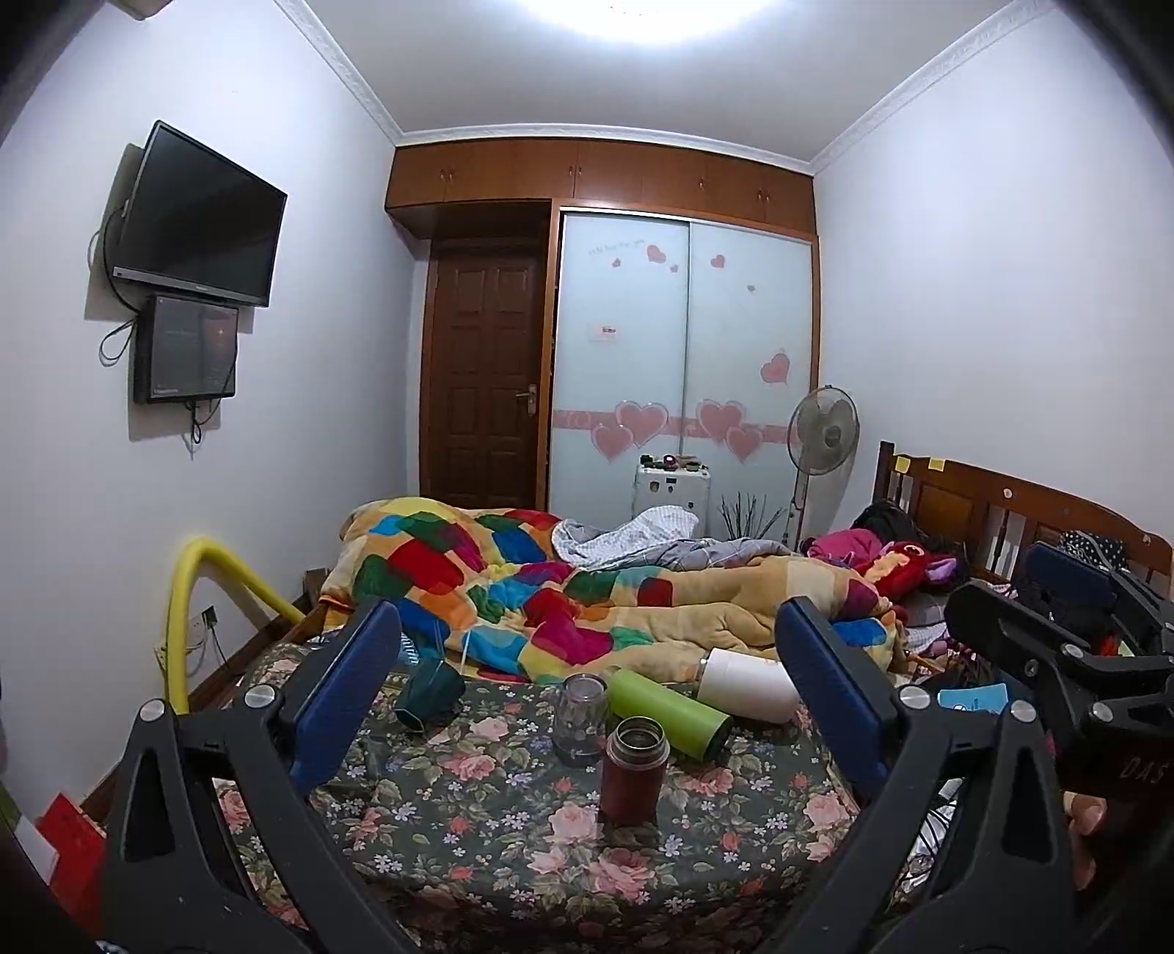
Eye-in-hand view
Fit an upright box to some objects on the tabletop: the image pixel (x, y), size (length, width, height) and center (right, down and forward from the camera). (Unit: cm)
1. red thermos bottle: [637, 752]; [5.5, 4.8, 12.4]; [4.0, 29.5, 36.6] cm

